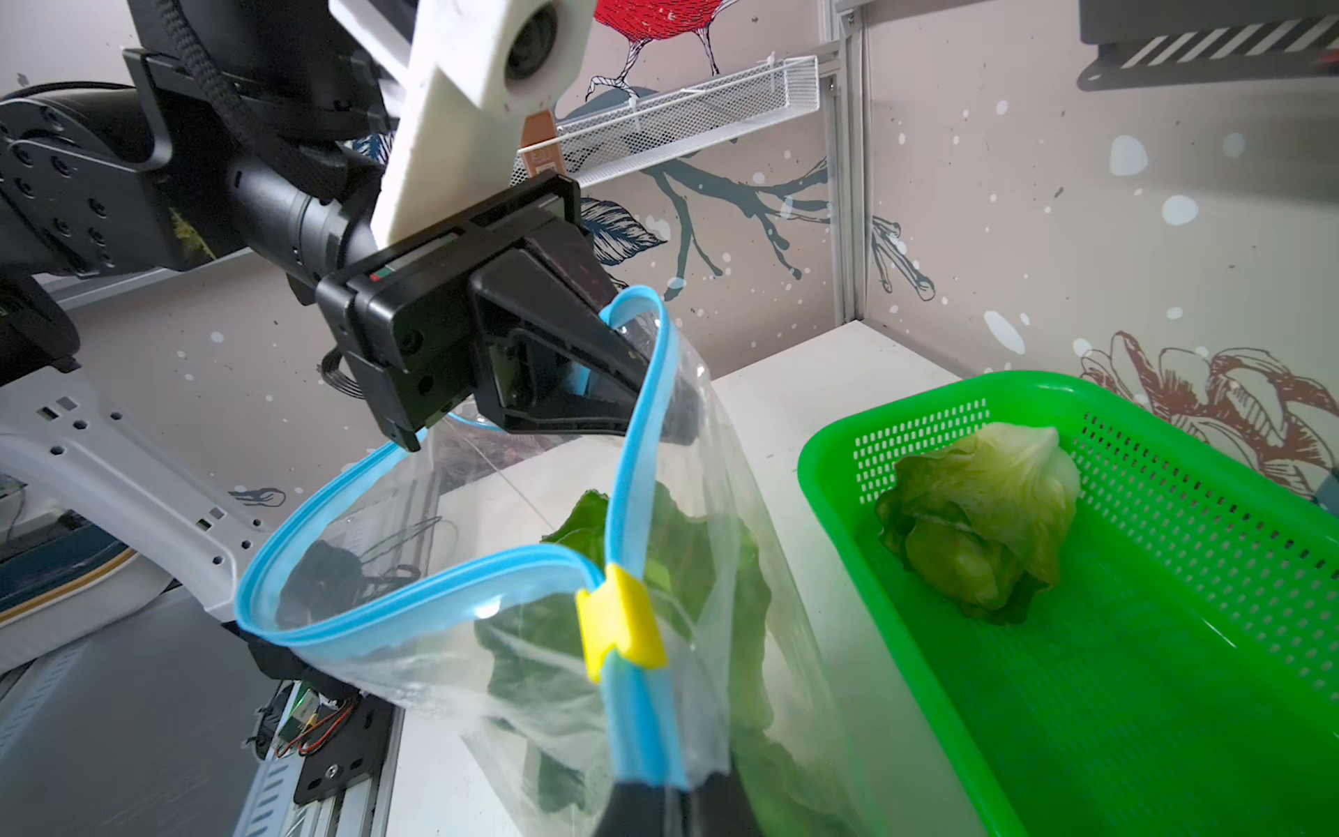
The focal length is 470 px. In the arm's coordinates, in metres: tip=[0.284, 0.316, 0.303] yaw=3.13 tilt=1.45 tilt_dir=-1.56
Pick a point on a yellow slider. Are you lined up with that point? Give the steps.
Yellow slider: at (621, 631)
Where the gripper would land if lowered straight down: (674, 682)
Gap right in the picture: about -0.002 m
Gap up in the picture: about -0.008 m (measured parallel to the ground, though from here the point appears above the landing spot)
Picture right, in the arm's axes = (cos(yaw), sin(yaw)) = (cos(3.13), sin(3.13)) = (-1.000, 0.012)
Picture up, in the arm's axes = (-sin(yaw), cos(yaw)) = (-0.012, -1.000)
Move = gap right * picture right + gap up * picture up = -0.002 * (-1.000, 0.012) + (-0.008) * (-0.012, -1.000) = (0.002, 0.008) m
Goal = tip + move = (0.284, 0.316) + (0.002, 0.008) = (0.286, 0.324) m
Distance to move = sqrt(0.002^2 + 0.008^2) = 0.008 m
Lined up (within 0.02 m)? 0.008 < 0.02, so yes
